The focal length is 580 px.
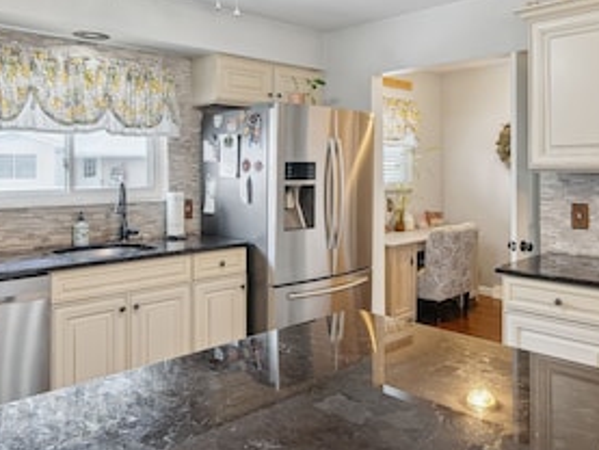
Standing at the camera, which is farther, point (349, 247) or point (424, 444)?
point (349, 247)

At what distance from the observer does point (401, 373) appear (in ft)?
4.10

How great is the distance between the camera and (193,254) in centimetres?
327

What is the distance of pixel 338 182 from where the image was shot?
3.70m

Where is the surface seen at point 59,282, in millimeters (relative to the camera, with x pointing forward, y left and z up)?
(2772, 1118, -253)

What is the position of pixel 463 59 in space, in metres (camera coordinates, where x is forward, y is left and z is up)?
(3.43, -1.01, 1.02)

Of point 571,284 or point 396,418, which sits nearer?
point 396,418

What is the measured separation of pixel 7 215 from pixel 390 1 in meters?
2.52

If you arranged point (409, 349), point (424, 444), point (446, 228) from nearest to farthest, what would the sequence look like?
point (424, 444) < point (409, 349) < point (446, 228)

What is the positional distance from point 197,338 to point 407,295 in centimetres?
228

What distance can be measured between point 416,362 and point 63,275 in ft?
6.59

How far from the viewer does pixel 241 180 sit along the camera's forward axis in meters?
3.59

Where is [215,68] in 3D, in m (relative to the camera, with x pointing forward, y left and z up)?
(3.65, 0.54, 1.02)

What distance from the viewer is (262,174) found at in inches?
136

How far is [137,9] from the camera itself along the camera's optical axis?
3.23 metres

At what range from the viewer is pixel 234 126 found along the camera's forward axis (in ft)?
11.9

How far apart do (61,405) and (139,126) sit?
8.83 feet

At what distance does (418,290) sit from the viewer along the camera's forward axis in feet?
17.2

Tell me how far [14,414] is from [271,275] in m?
2.40

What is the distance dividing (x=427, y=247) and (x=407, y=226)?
1.50 ft

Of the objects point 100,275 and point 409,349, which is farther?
point 100,275

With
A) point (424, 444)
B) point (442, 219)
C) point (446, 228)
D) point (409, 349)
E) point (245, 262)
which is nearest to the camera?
point (424, 444)

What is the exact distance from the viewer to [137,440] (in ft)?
3.16
